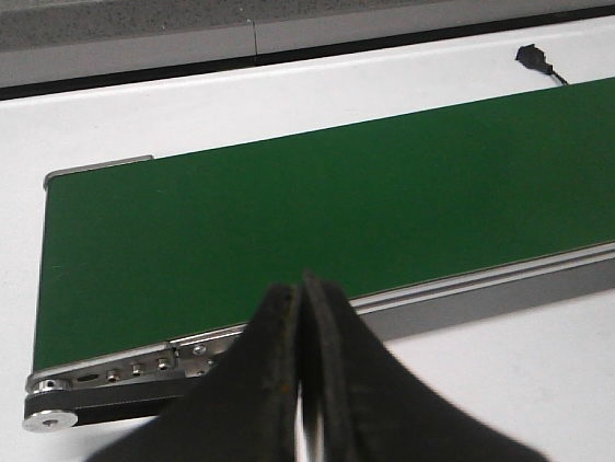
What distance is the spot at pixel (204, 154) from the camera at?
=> 40.5 centimetres
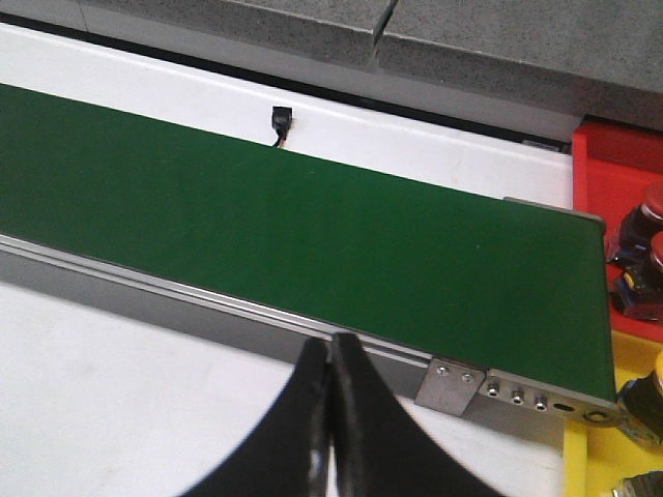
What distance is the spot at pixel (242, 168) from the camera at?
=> 40.8 centimetres
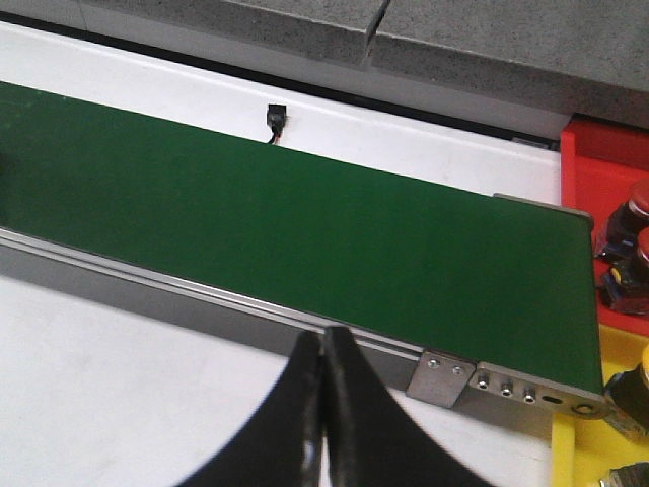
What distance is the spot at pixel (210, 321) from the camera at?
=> 36.8 centimetres
